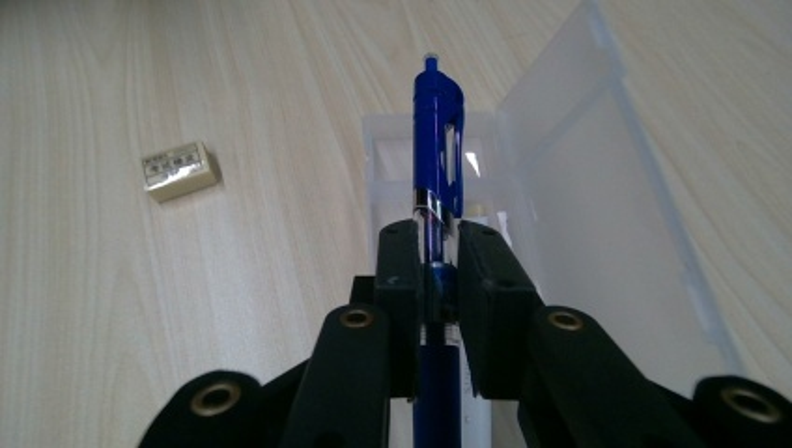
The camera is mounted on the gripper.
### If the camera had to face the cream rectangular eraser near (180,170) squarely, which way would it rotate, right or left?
Left.

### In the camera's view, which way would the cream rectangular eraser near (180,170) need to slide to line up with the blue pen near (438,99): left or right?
Right.

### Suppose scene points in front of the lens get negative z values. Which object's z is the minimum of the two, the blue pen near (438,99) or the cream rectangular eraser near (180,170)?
The cream rectangular eraser.

